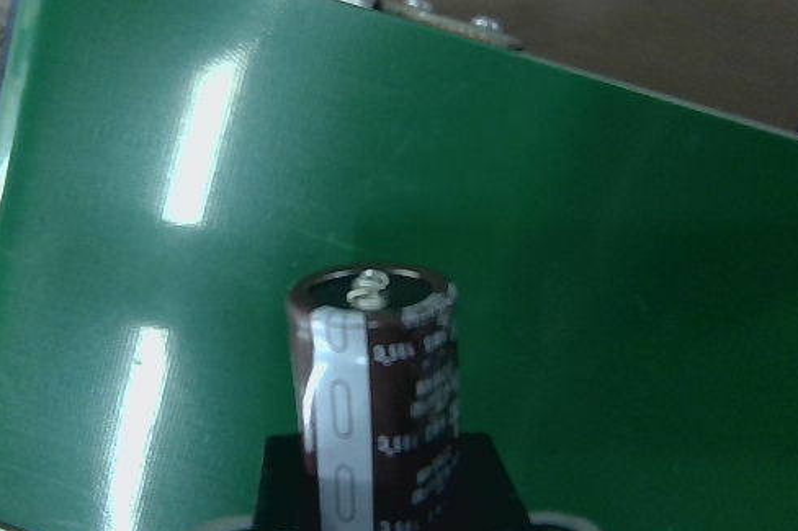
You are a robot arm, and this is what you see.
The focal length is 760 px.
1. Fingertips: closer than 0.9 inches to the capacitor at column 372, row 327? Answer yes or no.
no
